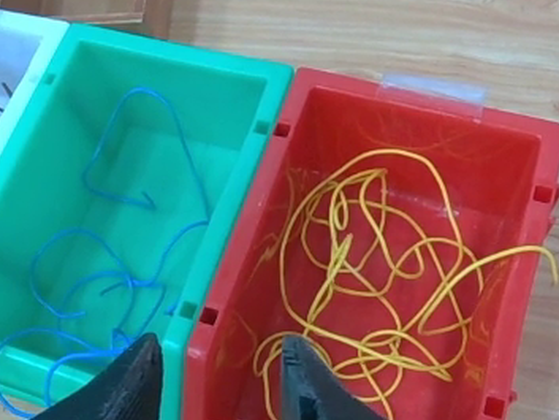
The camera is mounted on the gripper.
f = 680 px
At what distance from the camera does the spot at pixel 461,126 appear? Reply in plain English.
Around 0.300 meters.
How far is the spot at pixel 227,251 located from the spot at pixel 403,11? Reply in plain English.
My estimate is 0.217 meters.
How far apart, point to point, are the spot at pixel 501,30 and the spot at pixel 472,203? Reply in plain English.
My estimate is 0.119 meters.
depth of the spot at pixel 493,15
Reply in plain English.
Roughly 0.413 meters from the viewpoint.
